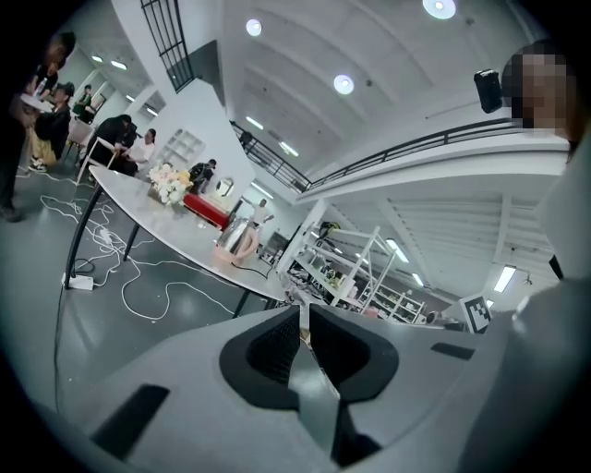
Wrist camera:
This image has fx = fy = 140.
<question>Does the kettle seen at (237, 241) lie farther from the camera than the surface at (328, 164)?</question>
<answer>Nope.</answer>
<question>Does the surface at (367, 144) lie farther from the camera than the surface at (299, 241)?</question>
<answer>Yep.</answer>
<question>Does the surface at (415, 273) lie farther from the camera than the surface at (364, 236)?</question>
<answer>Yep.</answer>
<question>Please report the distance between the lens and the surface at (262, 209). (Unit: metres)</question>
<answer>3.96</answer>
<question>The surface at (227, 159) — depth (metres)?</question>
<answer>3.38</answer>
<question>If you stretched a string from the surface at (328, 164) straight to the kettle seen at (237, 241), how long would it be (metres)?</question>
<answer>6.35</answer>
